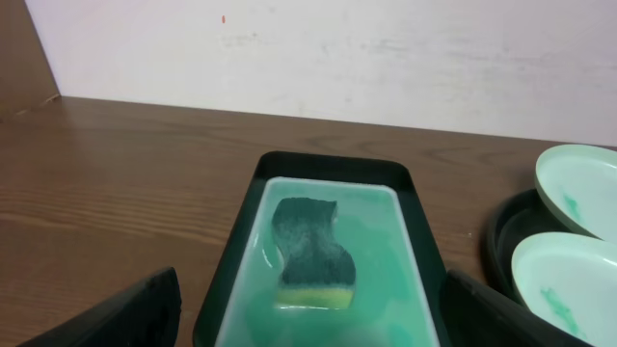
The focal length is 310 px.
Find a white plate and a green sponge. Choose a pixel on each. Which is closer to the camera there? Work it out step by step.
White plate: pixel (564, 263), depth ≈ 31.7 cm
Green sponge: pixel (318, 276), depth ≈ 28.8 cm
Depths: 28.8 < 31.7
Closer to the camera: green sponge
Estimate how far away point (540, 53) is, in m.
0.515
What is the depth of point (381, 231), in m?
0.348
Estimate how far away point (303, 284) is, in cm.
28.0
